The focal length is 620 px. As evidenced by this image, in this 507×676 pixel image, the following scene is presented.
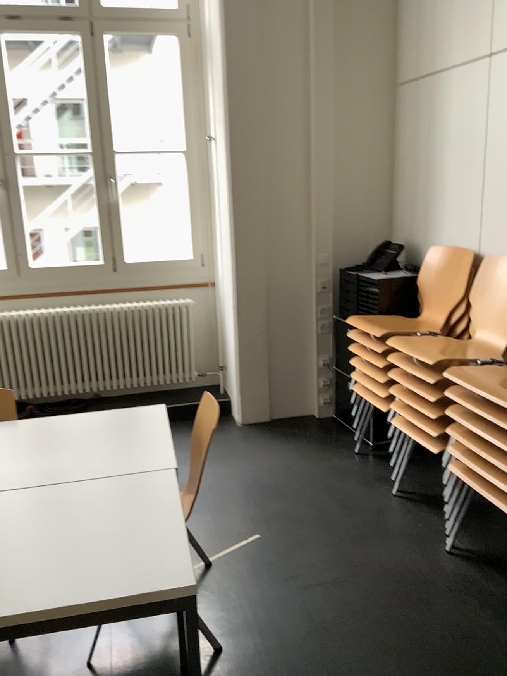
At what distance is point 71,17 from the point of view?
3.88 m

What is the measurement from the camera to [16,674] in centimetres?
211

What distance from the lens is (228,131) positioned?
383 centimetres

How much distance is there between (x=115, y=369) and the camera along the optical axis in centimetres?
436

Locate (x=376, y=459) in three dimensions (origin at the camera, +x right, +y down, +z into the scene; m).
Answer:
(0.73, 0.72, 3.67)

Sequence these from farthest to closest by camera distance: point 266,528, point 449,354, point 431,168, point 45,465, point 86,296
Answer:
point 86,296
point 431,168
point 266,528
point 449,354
point 45,465

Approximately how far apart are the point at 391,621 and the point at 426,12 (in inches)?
126

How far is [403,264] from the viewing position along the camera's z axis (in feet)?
12.3

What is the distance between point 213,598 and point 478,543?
1193 millimetres

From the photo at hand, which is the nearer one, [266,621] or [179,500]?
[179,500]

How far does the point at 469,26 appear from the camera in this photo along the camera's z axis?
3097 mm

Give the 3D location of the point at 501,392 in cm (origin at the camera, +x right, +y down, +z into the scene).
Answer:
(90, 20, 222)

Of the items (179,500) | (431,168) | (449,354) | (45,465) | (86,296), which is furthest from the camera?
(86,296)

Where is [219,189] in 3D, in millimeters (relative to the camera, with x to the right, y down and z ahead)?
(-227, -1001, 4158)

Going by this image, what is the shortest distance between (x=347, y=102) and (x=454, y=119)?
32.8 inches

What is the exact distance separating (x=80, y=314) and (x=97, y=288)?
0.24 m

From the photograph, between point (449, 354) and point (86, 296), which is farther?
point (86, 296)

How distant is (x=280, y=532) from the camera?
9.52ft

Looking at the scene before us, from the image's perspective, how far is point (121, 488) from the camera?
1.85 meters

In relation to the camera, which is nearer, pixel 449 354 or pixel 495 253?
pixel 449 354

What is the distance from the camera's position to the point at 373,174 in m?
4.04

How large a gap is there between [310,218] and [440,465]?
1741 millimetres

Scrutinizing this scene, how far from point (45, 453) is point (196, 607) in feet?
2.80
